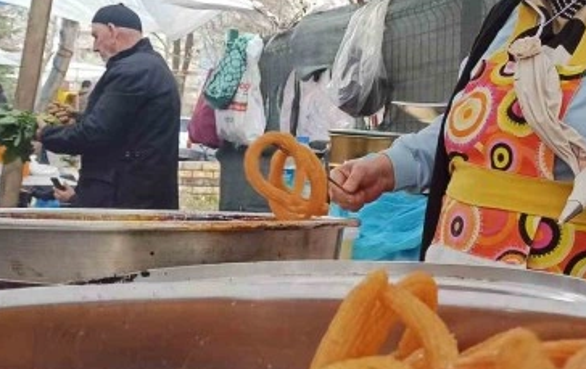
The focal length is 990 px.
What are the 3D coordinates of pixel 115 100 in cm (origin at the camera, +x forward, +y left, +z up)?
(461, 81, 38)

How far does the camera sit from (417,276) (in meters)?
0.75

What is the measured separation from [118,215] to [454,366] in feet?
5.11

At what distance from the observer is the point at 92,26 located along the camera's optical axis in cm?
513

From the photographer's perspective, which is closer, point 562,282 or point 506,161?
point 562,282

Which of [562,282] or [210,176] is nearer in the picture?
[562,282]

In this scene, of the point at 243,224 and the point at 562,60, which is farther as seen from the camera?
the point at 562,60

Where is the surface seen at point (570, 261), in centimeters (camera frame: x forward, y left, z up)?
(172, -49, -14)

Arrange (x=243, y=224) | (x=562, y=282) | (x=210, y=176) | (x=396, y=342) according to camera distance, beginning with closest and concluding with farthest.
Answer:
(x=396, y=342), (x=562, y=282), (x=243, y=224), (x=210, y=176)

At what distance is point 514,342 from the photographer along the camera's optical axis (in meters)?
0.46

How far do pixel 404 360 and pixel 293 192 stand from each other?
115 centimetres

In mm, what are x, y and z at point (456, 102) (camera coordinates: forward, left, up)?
(1973, -327, 164)

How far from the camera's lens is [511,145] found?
5.87 feet

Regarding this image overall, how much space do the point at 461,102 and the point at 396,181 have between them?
0.21 m

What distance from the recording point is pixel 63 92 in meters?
8.65

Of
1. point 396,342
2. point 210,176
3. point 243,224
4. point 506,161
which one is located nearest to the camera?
point 396,342

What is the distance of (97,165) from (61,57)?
10.8ft

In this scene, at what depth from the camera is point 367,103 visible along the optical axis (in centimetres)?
591

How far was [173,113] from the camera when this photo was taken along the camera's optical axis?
4.81 metres

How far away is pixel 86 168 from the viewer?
4.75 metres

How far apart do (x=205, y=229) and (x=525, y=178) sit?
2.17ft

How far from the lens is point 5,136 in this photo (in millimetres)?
4502

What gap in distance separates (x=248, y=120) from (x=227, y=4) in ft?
4.92
